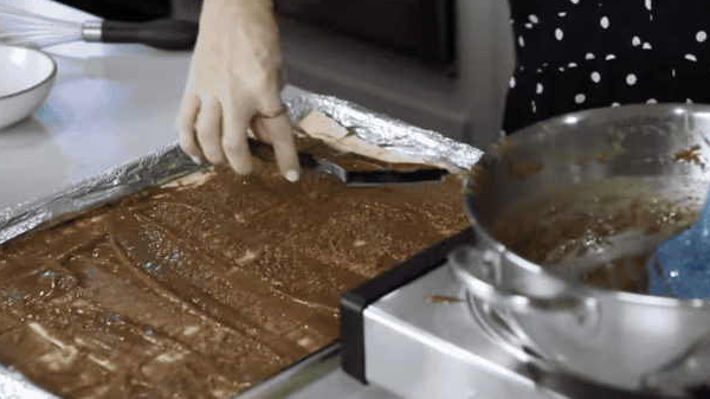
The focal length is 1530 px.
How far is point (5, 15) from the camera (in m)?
2.033
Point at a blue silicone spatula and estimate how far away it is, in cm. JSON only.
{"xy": [707, 238], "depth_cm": 115.2}
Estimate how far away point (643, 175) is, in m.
1.218
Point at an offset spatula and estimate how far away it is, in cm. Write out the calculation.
Pixel: (347, 174)
Edge pixels: (252, 153), (446, 174)
Size in pixels = √((446 − 252)² + (174 − 153)²) = 195 px
Physical size ≈ 19.2 cm
Distance = focal length × physical size / size in pixels = 1530 × 19.2 / 195 = 150.6 cm
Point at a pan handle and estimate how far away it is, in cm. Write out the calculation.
Pixel: (489, 289)
Edge pixels: (449, 259), (591, 314)
Size in pixels = √((591 − 449)² + (314 − 259)²) = 152 px
Physical size ≈ 9.9 cm
Distance = focal length × physical size / size in pixels = 1530 × 9.9 / 152 = 99.7 cm
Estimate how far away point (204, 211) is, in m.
1.519
